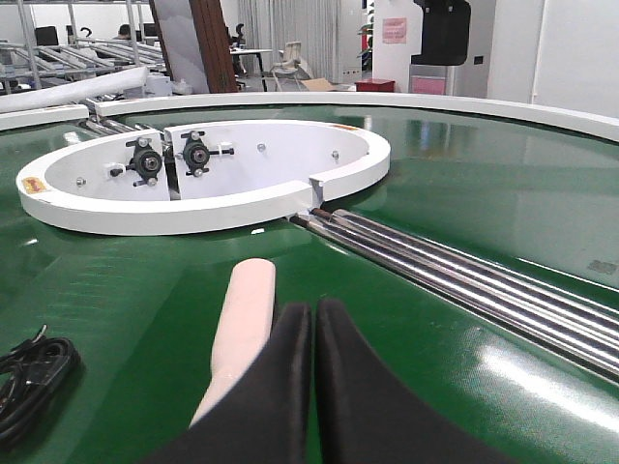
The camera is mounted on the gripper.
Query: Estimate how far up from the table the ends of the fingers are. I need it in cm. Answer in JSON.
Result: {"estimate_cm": 17.8}
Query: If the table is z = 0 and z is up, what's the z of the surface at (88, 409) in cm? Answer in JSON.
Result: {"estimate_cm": 0.0}
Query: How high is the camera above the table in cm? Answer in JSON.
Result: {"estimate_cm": 25.1}
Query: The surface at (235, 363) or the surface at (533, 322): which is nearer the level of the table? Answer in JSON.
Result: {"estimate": "surface at (533, 322)"}
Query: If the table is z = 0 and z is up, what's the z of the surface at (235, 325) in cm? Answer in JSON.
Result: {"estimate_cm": 5.7}
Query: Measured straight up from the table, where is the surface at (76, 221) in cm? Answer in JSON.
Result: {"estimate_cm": 2.2}
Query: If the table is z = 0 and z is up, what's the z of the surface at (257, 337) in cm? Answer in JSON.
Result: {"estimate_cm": 5.7}
